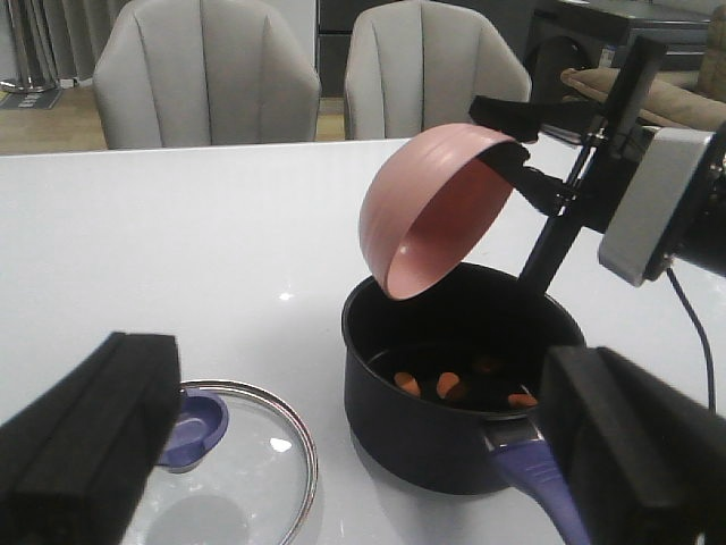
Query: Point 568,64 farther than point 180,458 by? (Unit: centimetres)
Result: 168.4
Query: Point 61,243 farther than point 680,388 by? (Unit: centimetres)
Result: 14.7
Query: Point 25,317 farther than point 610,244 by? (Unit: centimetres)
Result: 24.6
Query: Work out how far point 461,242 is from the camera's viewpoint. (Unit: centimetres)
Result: 41.4
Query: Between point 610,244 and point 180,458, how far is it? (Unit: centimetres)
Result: 26.4
